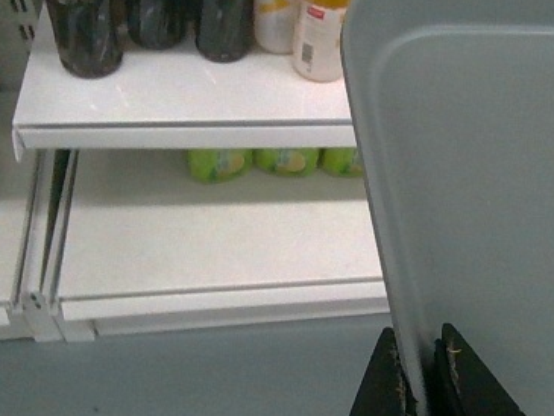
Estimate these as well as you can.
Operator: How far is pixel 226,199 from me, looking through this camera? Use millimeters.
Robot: 941 millimeters
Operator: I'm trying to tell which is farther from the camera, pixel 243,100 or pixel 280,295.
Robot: Pixel 280,295
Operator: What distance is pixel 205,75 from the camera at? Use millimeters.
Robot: 718 millimeters
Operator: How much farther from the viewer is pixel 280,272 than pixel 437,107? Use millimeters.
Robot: 734 millimeters
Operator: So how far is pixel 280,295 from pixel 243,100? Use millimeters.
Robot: 298 millimeters
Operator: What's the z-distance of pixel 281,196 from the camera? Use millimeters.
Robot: 948 millimeters
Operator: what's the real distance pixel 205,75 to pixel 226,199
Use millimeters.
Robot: 263 millimeters
